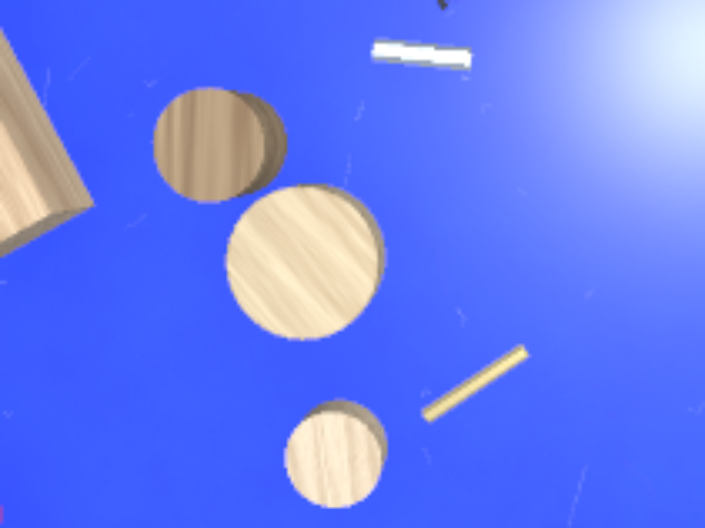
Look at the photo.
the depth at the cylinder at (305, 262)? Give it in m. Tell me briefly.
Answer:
Approximately 0.434 m.
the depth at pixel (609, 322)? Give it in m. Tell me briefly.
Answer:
Approximately 0.450 m.
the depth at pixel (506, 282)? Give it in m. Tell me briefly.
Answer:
Approximately 0.453 m.
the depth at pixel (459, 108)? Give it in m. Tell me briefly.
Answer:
Approximately 0.449 m.
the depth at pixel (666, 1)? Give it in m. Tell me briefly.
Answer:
Approximately 0.436 m.
